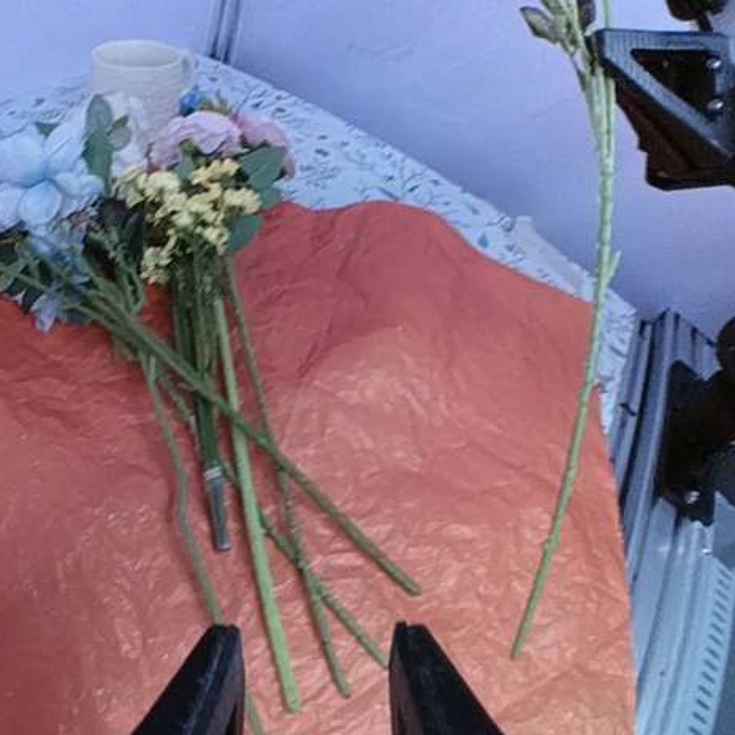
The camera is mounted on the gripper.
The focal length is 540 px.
Q1. Would cropping away the left half of this picture keep the bouquet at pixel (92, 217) in view?
A1. no

Q2. On which side of the bouquet, right or left as the camera sees it, should a brace go so it doesn't tip when the gripper pushes it sideways?
A2. left

